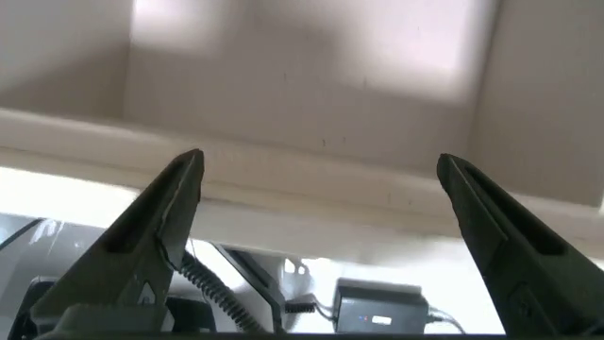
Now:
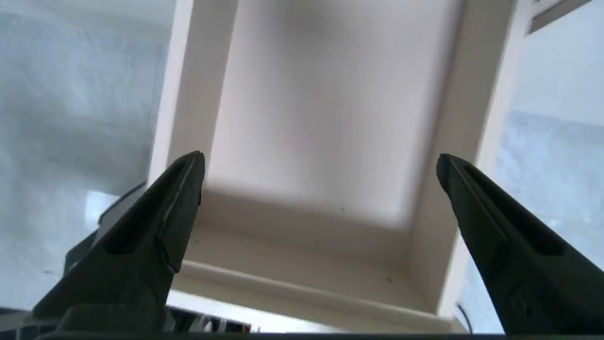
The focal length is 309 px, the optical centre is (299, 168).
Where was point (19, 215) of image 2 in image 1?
out of view
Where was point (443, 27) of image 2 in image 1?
out of view
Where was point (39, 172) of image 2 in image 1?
out of view
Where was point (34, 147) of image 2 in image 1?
out of view
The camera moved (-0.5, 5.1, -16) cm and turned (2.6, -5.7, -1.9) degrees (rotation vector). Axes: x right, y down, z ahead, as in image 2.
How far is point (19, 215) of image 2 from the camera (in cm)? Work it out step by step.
Same point in image 1: out of view, so can't triangulate
Depth ≈ 92.7 cm
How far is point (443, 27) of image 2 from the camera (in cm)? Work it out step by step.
Same point in image 1: out of view, so can't triangulate
Depth ≈ 39.3 cm
